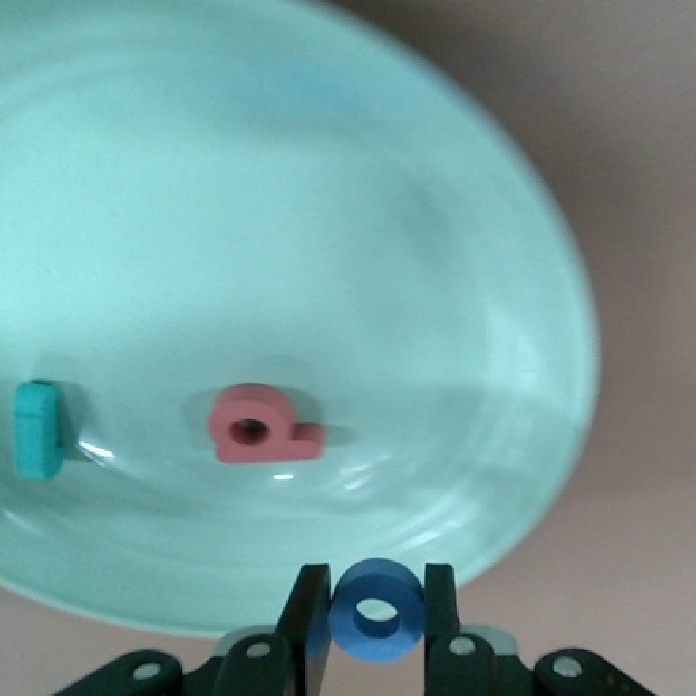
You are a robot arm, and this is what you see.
Given a 2 cm finger opening, is the pinkish-red looped foam letter at column 252, row 423 narrow enough?
Nope
Toward the pinkish-red looped foam letter at column 252, row 423 in the image: is the green plate at column 181, row 190 moved up or down?
down
